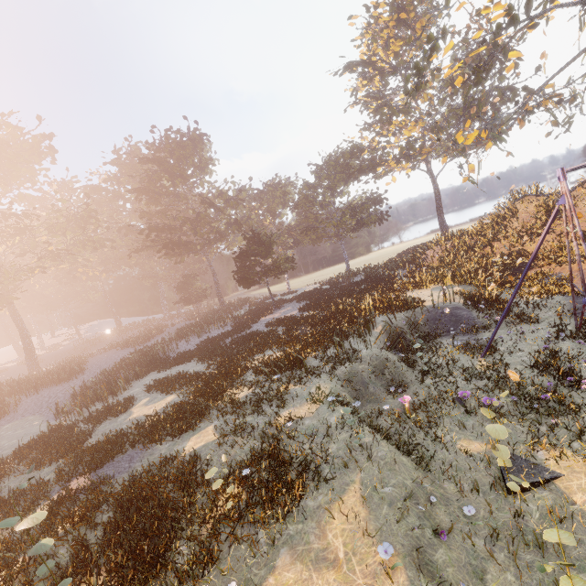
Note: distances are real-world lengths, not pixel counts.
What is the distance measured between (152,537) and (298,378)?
23.9 ft

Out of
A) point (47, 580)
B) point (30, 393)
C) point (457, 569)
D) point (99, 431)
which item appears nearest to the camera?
point (457, 569)

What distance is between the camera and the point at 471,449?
25.3 ft

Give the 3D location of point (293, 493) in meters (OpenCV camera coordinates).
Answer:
(0.01, 4.65, 6.78)

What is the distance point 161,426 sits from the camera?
1250cm

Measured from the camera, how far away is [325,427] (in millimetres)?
8922

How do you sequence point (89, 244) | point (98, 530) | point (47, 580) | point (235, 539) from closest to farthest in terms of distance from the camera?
1. point (235, 539)
2. point (47, 580)
3. point (98, 530)
4. point (89, 244)

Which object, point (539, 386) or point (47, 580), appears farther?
point (539, 386)

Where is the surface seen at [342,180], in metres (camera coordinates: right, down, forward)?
(7.72, -17.35, 45.31)

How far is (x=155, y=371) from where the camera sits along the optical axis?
2331 cm

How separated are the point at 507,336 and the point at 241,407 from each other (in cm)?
1180

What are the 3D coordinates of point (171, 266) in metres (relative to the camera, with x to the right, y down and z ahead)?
(-25.58, -5.50, 61.78)

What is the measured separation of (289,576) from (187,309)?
69020 mm

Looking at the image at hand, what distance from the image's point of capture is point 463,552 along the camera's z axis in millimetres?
5516

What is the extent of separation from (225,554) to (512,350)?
11985 millimetres

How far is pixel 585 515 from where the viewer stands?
18.0 ft

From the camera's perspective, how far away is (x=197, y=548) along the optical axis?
6.28 metres

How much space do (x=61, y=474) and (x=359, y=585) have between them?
11994 millimetres

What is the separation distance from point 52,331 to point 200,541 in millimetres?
96450

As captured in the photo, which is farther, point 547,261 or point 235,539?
point 547,261

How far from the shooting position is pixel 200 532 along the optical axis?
665 centimetres

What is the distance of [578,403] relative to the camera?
26.4 feet

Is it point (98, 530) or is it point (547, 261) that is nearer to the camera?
point (98, 530)
